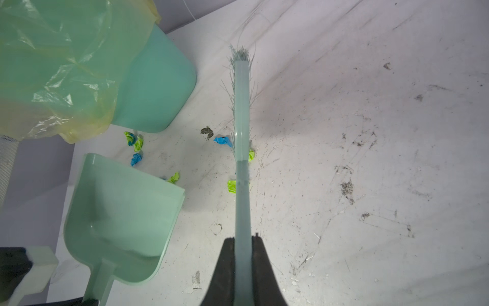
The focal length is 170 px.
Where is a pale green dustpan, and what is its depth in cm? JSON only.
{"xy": [124, 208], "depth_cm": 24.3}
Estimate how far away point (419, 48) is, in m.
0.23
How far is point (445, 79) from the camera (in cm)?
21.2
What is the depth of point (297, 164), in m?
0.27
